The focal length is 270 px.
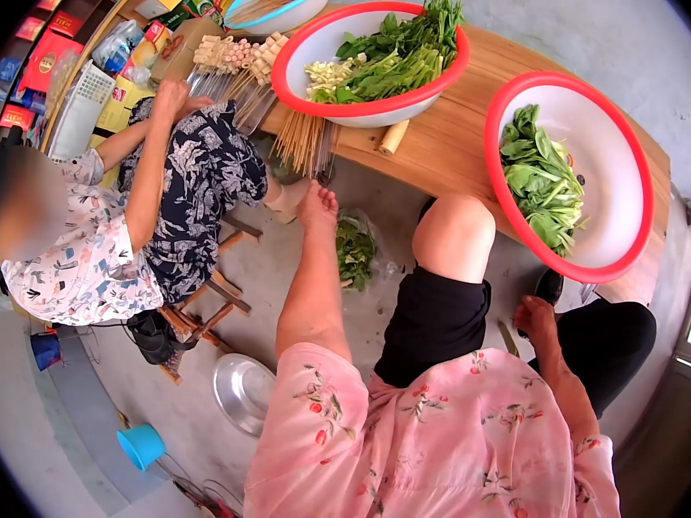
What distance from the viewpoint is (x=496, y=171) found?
1.054ft

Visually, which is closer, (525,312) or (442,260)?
(442,260)

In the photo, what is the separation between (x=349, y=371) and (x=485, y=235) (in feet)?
0.777

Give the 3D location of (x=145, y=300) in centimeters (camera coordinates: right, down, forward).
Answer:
(-50.2, 10.5, 52.0)

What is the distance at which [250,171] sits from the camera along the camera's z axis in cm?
54.9

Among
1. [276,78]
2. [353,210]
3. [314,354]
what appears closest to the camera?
[314,354]

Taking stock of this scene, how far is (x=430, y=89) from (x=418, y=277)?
285 millimetres

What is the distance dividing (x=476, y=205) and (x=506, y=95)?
217 mm

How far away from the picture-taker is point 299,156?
1.762 feet

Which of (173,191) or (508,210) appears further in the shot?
(173,191)

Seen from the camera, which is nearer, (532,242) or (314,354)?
(314,354)

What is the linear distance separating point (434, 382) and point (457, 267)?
0.489 feet

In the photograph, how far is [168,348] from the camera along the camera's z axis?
63.5cm

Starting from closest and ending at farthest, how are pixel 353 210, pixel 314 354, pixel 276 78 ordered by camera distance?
1. pixel 314 354
2. pixel 276 78
3. pixel 353 210

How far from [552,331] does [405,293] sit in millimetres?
292

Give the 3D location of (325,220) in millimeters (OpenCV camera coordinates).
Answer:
(-33, -63, 434)

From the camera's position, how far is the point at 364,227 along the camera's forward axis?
75.2 centimetres

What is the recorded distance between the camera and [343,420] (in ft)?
0.713

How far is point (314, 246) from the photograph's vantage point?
0.402 meters

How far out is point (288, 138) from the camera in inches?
21.63

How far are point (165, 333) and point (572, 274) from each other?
0.991m

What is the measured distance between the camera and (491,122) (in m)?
0.319

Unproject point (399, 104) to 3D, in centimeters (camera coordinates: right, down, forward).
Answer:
(7.8, -22.9, 33.9)
